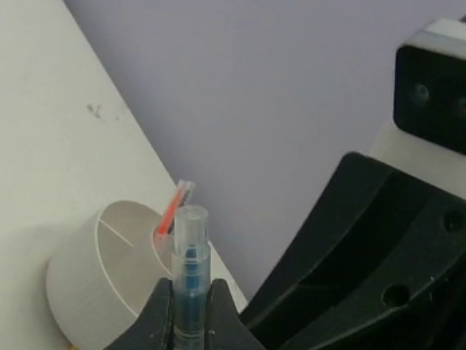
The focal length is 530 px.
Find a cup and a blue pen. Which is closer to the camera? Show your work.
Cup: pixel (97, 294), depth: about 43.9 cm
Blue pen: pixel (188, 287), depth: about 12.8 cm
Depths: 12.8 < 43.9
Closer: blue pen
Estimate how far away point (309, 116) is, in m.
0.769
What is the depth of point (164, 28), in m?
0.841
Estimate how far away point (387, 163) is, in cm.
21.1
